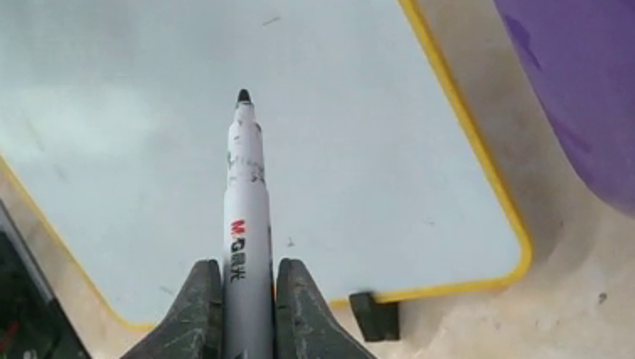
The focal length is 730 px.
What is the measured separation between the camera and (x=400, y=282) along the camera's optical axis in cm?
41.2

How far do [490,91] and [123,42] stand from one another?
21.8 centimetres

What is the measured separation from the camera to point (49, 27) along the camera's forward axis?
0.418 metres

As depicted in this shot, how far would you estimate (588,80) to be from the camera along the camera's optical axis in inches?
10.11

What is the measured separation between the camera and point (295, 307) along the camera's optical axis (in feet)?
0.365

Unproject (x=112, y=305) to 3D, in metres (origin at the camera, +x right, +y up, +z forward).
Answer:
(-0.158, -0.097, 0.551)

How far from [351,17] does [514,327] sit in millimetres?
190

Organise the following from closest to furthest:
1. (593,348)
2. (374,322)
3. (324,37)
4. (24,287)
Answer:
(324,37) → (593,348) → (374,322) → (24,287)

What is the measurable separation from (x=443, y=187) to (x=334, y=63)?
8.2 centimetres

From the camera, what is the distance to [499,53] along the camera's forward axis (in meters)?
0.447

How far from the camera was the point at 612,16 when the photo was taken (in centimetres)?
22.3

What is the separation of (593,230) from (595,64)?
15.9cm

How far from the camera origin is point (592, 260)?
0.382 meters

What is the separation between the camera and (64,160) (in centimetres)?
48.1

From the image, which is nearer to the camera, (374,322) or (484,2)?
(374,322)

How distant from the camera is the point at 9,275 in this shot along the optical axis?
738 mm

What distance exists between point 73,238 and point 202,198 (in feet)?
0.462

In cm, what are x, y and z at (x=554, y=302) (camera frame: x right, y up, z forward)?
(12.4, -6.5, 39.0)

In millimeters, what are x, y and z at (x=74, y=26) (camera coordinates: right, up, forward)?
(-139, 88, 409)

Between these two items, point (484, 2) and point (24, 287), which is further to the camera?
point (24, 287)

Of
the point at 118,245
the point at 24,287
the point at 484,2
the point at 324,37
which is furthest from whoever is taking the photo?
the point at 24,287

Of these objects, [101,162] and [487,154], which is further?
[101,162]

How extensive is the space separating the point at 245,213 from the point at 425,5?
37.6cm
